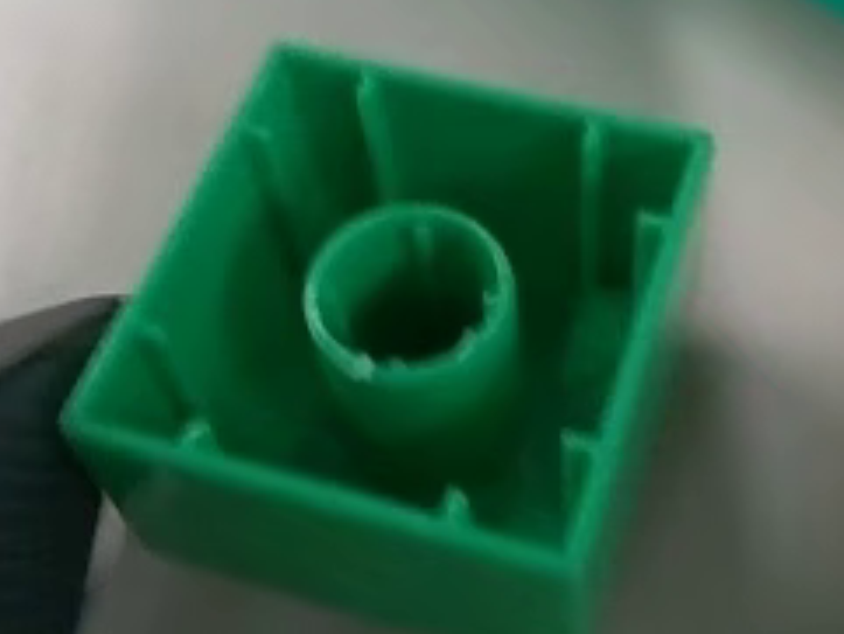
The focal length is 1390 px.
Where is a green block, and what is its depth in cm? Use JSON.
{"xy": [369, 394], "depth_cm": 8.2}
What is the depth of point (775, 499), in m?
0.096
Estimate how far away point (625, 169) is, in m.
0.087
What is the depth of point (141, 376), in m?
0.081
